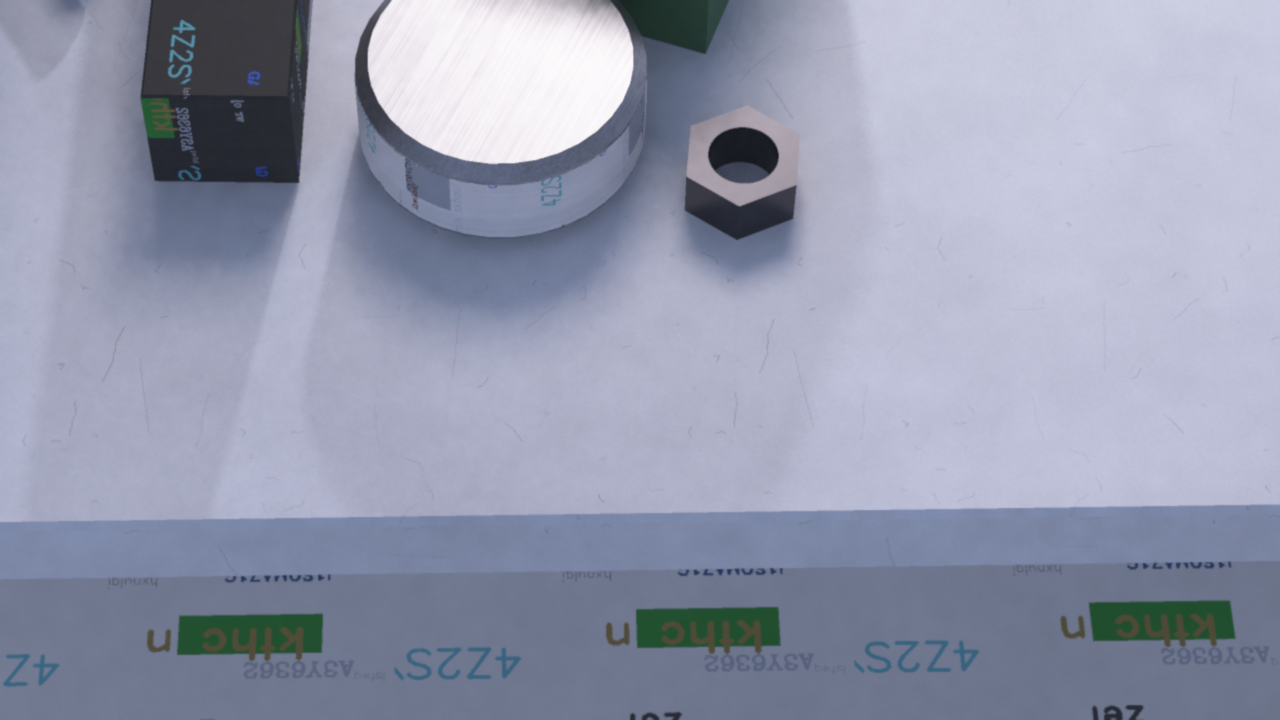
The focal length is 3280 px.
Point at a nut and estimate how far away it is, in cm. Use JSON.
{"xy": [747, 146], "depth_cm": 96.7}
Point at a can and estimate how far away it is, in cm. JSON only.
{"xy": [501, 110], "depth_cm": 93.9}
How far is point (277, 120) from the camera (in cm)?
94.1
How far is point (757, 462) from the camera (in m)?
0.92
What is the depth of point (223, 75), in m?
0.94
